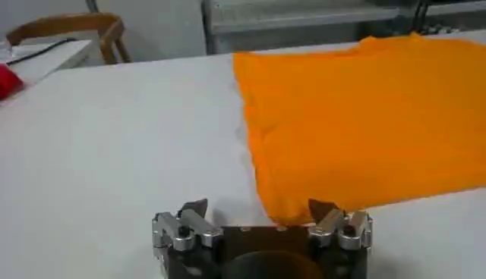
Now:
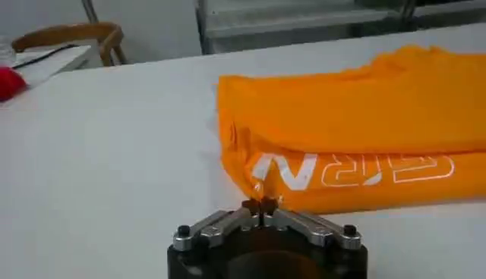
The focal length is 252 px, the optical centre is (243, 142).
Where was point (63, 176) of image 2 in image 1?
[60, 195]
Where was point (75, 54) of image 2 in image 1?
[74, 49]
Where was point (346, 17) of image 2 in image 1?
[357, 15]
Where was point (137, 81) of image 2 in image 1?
[141, 82]
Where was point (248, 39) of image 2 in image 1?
[254, 35]
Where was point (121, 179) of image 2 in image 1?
[126, 201]
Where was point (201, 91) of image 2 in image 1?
[211, 96]
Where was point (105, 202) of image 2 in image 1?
[108, 231]
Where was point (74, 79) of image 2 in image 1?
[73, 77]
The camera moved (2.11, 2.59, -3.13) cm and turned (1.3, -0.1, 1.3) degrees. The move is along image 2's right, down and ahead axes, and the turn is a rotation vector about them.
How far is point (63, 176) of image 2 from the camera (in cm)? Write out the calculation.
Match in image 1: (60, 195)
Lens distortion: small
Corrected for the turn = (60, 195) rotated by (-1.3, 0.1, -1.3) degrees = (61, 205)
Shift in y = 205 - 176 = 29 px
Pixels from centre = 205 - 142 = 63 px
Depth = (focal length × move down - pixels from centre × move ahead) / shift = (252 × 2.59 - 63 × (-3.13)) / 29 = (652.68 - (-197.19)) / 29 = 849.87 / 29 = 29.3 cm
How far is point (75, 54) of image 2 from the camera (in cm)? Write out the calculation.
Match in image 1: (74, 49)
Lens distortion: small
Corrected for the turn = (74, 49) rotated by (-1.3, 0.1, -1.3) degrees = (74, 59)
Shift in y = 59 - 54 = 5 px, too small to triangulate
Depth by eye ≈ 75.2 cm
